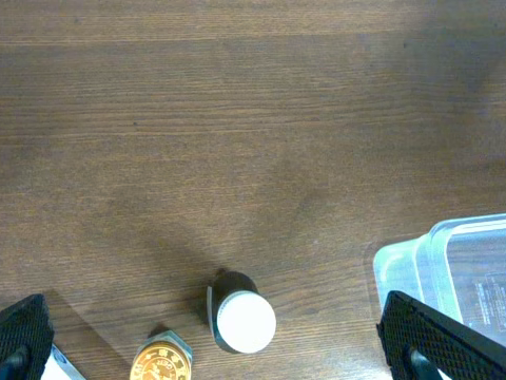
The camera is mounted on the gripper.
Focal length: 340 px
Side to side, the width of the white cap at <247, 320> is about 3.2 centimetres.
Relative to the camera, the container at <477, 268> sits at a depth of 30.8 centimetres.
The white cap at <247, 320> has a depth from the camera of 17.9 centimetres.
